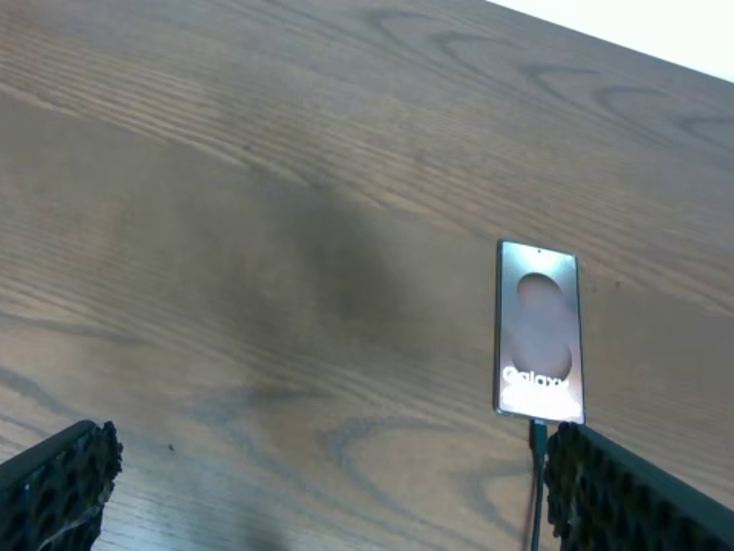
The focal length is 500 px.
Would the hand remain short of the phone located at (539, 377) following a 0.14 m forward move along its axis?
yes
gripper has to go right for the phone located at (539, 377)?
yes
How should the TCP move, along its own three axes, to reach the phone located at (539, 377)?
right 0.174 m / down 0.190 m / forward 0.270 m
